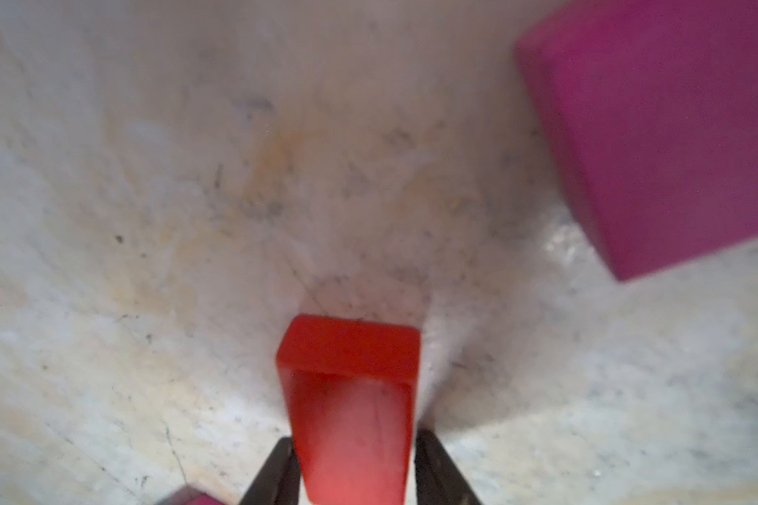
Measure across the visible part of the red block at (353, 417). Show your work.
True size ≈ 3.0 cm
Edges: (288, 410), (412, 424)
Size in pixels = √((412 − 288)² + (424 − 410)²) = 125 px
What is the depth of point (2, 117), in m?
0.07
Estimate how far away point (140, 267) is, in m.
0.08
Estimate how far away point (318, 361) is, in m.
0.07
